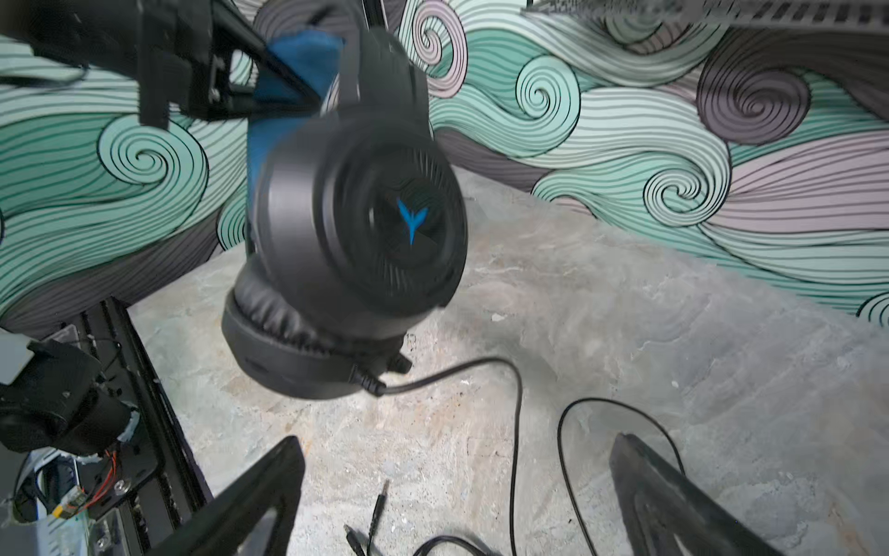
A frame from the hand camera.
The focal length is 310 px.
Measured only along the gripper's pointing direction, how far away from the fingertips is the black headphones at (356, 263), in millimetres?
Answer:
45 millimetres from the fingertips.
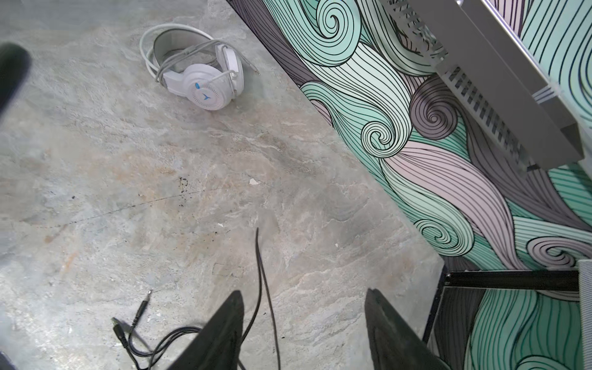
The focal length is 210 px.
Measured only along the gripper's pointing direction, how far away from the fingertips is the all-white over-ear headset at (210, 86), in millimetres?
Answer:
402 millimetres from the fingertips.
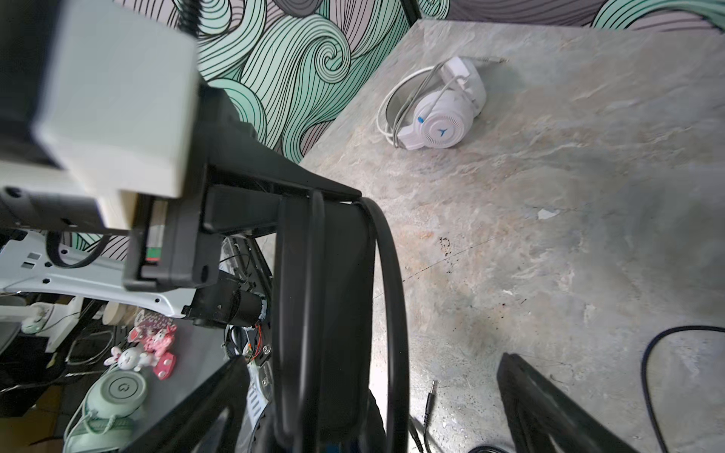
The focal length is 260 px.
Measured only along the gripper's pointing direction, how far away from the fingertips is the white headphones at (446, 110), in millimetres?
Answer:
367 millimetres from the fingertips.
